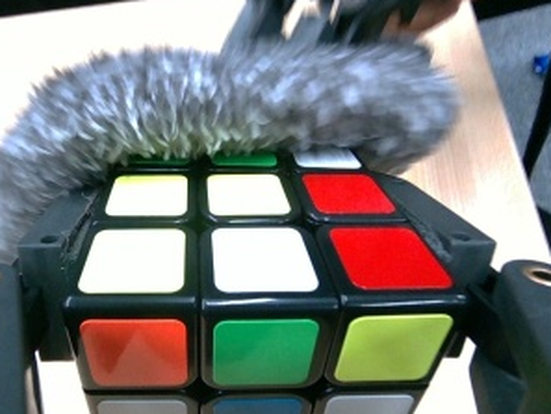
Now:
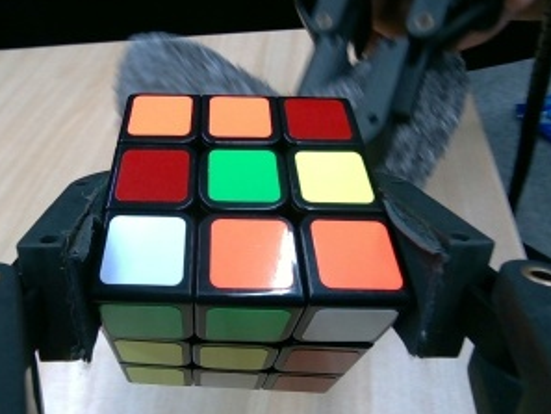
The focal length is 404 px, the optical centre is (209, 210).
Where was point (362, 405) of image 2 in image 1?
hidden
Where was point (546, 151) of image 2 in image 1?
out of view
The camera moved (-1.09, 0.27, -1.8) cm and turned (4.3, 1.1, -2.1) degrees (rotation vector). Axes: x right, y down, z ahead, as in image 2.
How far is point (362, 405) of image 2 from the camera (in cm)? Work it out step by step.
Same point in image 1: hidden, so can't triangulate
Depth ≈ 18.7 cm
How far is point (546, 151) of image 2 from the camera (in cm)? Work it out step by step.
Same point in image 1: out of view, so can't triangulate
Depth ≈ 118.1 cm
